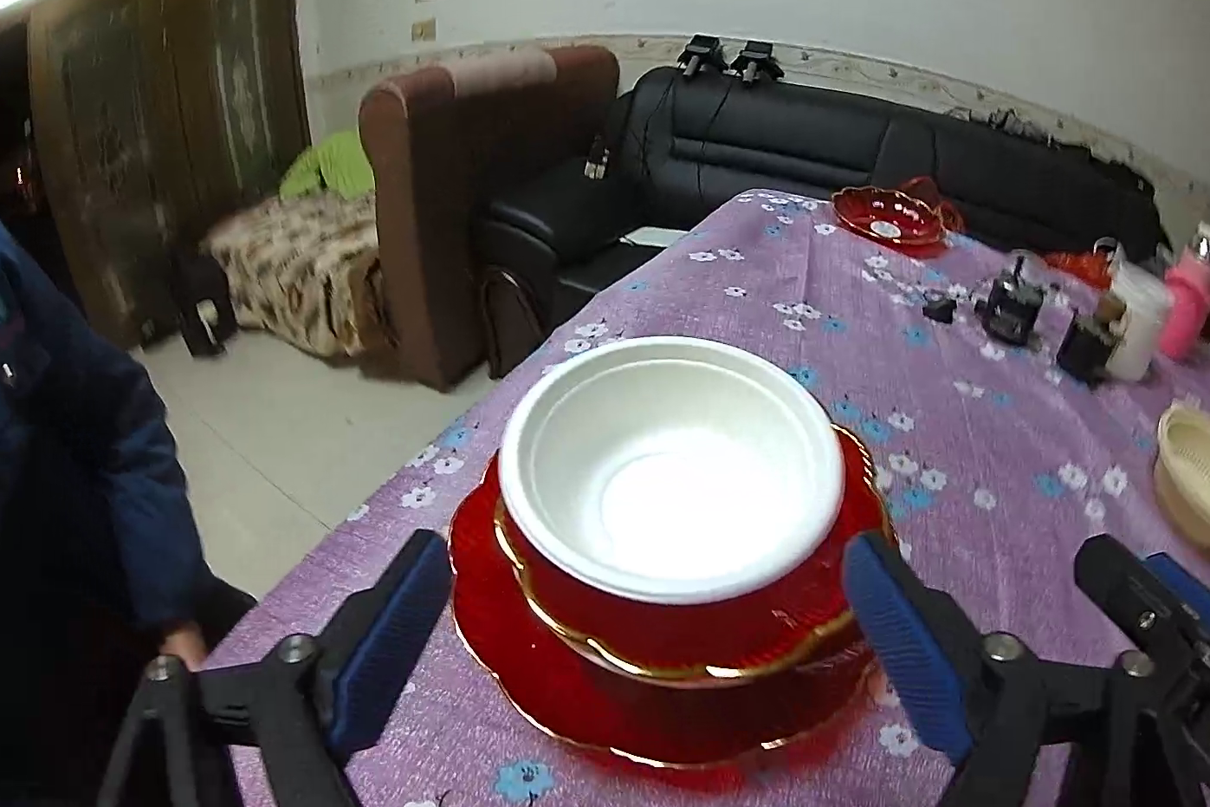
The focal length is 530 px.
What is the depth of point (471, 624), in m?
0.19
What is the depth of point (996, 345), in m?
0.45
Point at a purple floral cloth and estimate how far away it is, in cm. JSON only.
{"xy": [999, 460], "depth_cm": 33.2}
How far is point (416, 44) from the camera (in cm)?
198.3
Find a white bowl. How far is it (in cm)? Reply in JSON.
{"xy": [667, 468], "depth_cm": 25.1}
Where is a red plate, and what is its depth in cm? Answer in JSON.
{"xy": [763, 633], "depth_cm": 17.2}
